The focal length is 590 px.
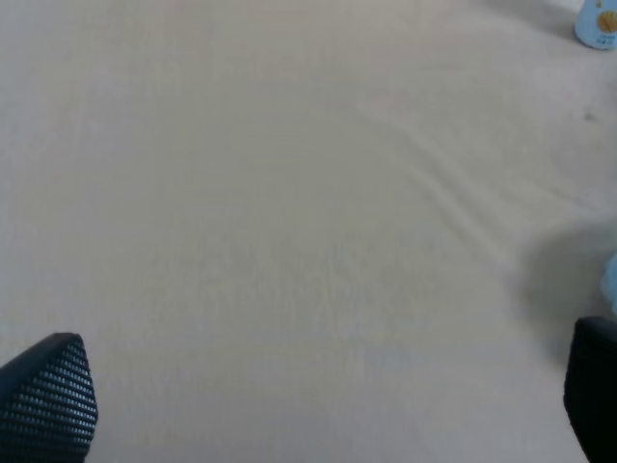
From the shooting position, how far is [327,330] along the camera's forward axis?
389 mm

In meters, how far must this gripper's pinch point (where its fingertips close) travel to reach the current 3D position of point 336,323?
0.274

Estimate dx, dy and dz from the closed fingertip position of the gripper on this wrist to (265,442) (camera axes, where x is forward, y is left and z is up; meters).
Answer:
(0.226, 0.030, -0.095)

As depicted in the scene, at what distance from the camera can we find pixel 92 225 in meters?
0.422

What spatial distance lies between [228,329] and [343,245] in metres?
0.104

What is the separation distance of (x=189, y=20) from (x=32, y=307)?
0.309 meters

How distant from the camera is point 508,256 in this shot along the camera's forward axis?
43.1cm

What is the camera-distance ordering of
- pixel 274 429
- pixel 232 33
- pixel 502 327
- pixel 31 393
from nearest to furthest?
pixel 31 393, pixel 274 429, pixel 502 327, pixel 232 33

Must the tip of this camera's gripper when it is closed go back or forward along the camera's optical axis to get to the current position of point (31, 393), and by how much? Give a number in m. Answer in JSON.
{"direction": "back", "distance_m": 0.023}

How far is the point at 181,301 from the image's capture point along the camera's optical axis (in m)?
0.393

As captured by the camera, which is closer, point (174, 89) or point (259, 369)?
point (259, 369)

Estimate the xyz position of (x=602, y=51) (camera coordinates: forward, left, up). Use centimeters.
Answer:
(57.4, -28.1, 17.5)

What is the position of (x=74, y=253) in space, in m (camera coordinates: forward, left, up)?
(0.409, 0.163, -0.014)

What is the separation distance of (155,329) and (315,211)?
0.144 m

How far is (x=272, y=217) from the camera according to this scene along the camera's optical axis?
0.437 meters

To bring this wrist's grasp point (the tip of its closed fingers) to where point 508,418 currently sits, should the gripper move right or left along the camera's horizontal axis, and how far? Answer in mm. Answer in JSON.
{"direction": "right", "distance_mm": 117}

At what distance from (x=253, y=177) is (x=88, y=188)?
122mm

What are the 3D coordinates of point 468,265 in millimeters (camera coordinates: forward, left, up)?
(424, -113, -24)

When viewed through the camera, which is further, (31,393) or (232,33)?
(232,33)

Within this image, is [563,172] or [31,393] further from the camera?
[563,172]

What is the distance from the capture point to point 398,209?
1.471ft

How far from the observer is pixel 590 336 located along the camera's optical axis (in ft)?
0.363

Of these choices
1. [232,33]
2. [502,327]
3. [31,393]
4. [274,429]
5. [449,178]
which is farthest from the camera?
[232,33]

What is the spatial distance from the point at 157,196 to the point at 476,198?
9.63 inches

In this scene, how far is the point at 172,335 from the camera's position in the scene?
38.0 cm

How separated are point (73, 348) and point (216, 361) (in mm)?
266

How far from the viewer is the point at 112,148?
0.464 metres
